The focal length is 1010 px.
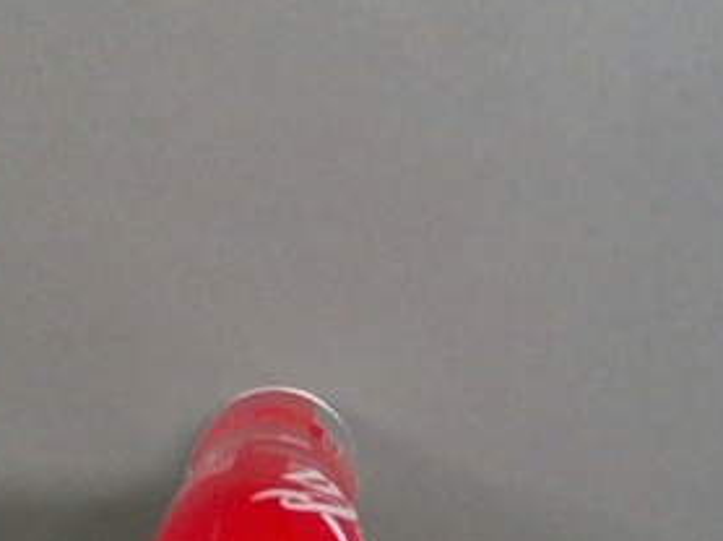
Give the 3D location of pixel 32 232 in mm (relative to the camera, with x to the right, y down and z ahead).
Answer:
(-106, -12, 316)

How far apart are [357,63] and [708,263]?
0.129 metres

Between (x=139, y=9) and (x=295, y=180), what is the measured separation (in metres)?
0.072

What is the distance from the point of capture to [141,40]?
31.4 centimetres

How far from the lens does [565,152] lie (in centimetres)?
32.7

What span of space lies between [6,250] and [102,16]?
0.262 ft

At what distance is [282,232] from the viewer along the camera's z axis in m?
0.322

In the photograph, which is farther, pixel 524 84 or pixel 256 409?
pixel 524 84

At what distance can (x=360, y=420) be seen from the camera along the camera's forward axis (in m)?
0.329

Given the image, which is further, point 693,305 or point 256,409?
point 693,305

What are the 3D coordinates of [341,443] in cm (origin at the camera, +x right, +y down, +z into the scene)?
(-0.7, 5.6, 32.0)

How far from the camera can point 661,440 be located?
337 millimetres

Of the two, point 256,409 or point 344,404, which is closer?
point 256,409

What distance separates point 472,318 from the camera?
0.329m

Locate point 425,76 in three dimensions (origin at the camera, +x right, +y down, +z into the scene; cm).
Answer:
(1.9, -6.0, 32.1)

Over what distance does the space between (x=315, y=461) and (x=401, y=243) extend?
0.307 ft

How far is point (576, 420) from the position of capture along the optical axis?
0.334 metres

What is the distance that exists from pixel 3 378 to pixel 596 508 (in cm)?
20.1

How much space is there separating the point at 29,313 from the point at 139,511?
75mm

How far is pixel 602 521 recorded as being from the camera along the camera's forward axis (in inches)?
13.30

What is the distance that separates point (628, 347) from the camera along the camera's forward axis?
0.333 metres
